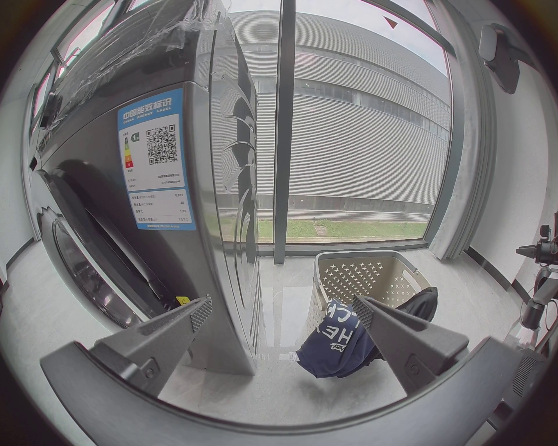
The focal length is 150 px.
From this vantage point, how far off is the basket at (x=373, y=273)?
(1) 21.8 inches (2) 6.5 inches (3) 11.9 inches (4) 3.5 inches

(1)

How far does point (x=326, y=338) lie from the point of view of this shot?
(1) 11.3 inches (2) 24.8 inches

(1)

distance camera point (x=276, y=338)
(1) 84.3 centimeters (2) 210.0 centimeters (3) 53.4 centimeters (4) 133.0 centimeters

(3)

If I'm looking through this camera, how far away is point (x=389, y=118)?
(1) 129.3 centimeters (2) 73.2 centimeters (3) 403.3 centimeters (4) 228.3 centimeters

(2)

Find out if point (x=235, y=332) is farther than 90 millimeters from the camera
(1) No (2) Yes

(2)

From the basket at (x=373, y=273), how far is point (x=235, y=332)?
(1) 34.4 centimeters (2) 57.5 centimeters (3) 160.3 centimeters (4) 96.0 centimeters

(2)

